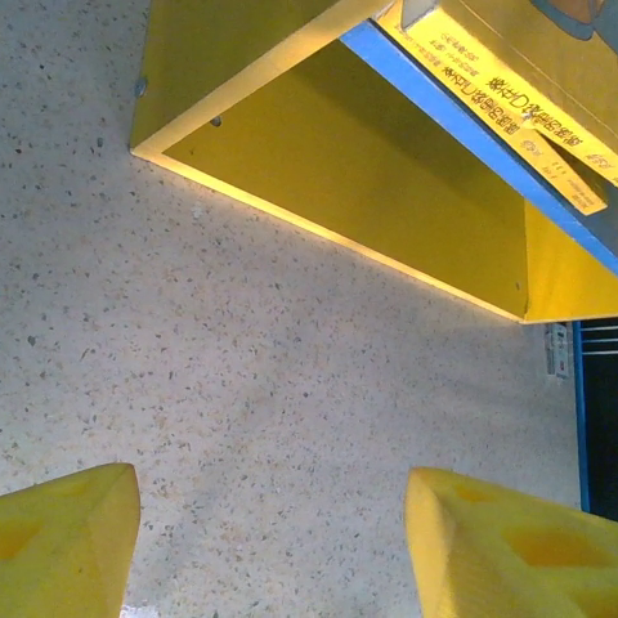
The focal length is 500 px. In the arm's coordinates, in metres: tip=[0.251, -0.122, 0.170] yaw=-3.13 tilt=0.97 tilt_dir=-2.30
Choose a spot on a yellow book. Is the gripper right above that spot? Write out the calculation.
Yellow book: at (582, 70)
Spot straight below the gripper: (4, 439)
Gap right in the picture: about 0.132 m
Gap up in the picture: about 0.137 m
Picture right, in the arm's axes = (cos(yaw), sin(yaw)) = (cos(-3.13), sin(-3.13)) = (-1.000, -0.012)
Picture up, in the arm's axes = (-sin(yaw), cos(yaw)) = (0.012, -1.000)
Move = gap right * picture right + gap up * picture up = 0.132 * (-1.000, -0.012) + 0.137 * (0.012, -1.000) = (-0.130, -0.139) m
Goal = tip + move = (0.251, -0.122) + (-0.130, -0.139) = (0.121, -0.261) m
Length of the move = sqrt((-0.130)^2 + (-0.139)^2) = 0.190 m
Lined up (within 0.02 m)? 0.190 >= 0.02, so no
